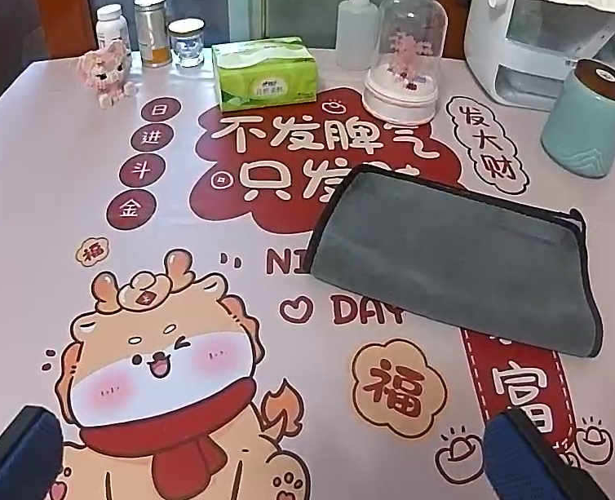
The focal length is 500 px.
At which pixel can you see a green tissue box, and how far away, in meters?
(267, 77), 0.632 meters

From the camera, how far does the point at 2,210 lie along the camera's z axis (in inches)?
20.21

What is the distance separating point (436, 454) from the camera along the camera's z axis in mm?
361

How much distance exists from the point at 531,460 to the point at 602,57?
0.77 meters

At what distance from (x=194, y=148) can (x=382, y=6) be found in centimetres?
30.1

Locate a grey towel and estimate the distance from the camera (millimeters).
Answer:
(458, 260), 487 millimeters

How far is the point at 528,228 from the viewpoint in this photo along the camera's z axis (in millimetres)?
525

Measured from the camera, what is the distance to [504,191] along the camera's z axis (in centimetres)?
58.1

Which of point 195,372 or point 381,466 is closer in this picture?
point 381,466

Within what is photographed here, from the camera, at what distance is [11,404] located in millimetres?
360

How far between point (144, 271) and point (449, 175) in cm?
37.0

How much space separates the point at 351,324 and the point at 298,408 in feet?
0.31

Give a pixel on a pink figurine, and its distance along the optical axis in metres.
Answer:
[108, 77], 0.641 metres

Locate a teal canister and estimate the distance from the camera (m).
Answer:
(589, 117), 0.559 m

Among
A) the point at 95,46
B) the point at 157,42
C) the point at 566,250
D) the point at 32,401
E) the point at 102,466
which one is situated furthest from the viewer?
the point at 95,46

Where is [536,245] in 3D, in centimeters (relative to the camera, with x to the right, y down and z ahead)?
(25.0, -0.7, 50.9)

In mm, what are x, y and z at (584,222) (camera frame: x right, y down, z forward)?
(339, -36, 547)

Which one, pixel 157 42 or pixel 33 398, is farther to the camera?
pixel 157 42

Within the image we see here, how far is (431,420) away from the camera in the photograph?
381 mm

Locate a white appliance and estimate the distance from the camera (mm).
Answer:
(556, 19), 622 mm

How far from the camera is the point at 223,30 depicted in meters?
0.83

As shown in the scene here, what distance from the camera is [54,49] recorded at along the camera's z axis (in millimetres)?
772

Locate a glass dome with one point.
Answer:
(405, 60)
